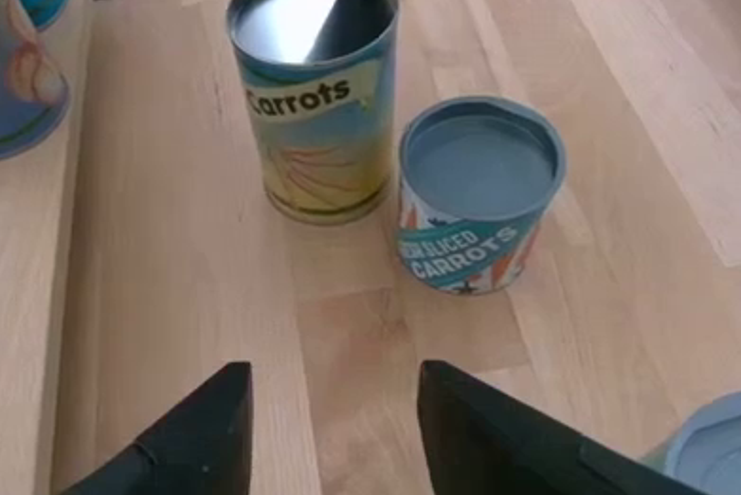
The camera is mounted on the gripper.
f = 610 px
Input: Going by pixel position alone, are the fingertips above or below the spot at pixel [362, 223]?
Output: Below
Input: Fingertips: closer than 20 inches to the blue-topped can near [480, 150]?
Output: Yes
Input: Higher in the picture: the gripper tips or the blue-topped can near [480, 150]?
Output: The blue-topped can near [480, 150]
